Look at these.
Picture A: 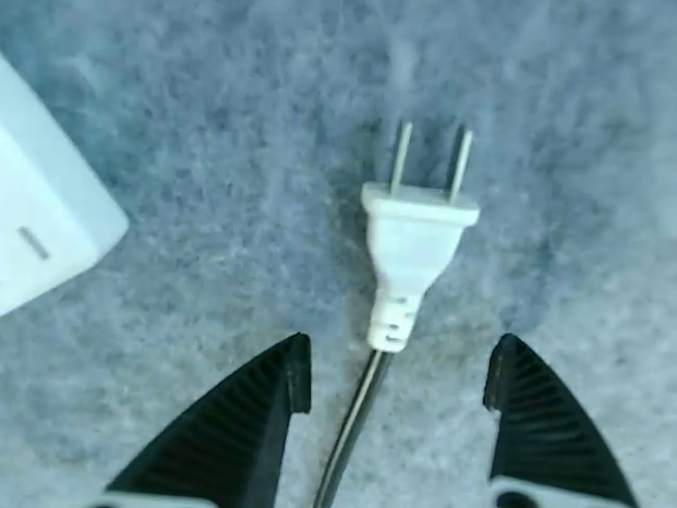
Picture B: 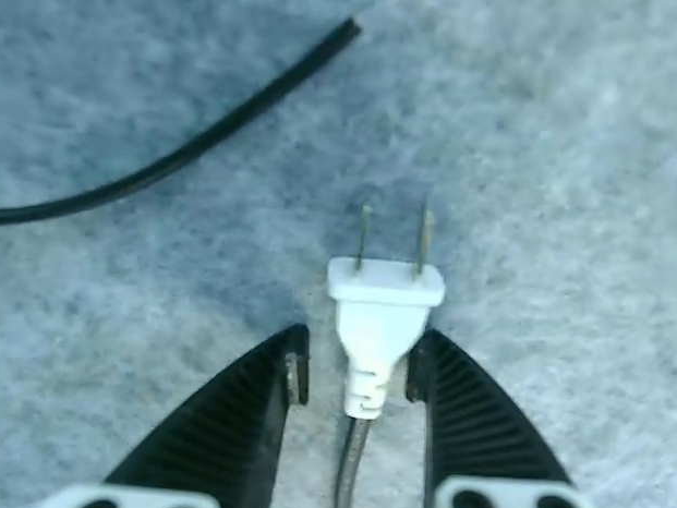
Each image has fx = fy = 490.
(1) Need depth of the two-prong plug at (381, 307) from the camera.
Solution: 101 mm
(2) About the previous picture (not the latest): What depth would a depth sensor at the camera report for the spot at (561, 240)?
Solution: 118 mm
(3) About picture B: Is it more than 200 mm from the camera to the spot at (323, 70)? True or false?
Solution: false
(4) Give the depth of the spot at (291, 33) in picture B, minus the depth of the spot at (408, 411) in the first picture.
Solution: -45 mm
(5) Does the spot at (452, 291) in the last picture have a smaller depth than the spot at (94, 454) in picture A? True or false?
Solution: true
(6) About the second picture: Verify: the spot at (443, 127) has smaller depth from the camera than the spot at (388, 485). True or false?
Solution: true
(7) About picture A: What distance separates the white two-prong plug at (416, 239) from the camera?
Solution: 104 mm
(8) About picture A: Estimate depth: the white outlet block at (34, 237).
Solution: 89 mm
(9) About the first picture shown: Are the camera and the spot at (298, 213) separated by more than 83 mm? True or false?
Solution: true
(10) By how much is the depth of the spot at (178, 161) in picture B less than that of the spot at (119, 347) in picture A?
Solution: 21 mm
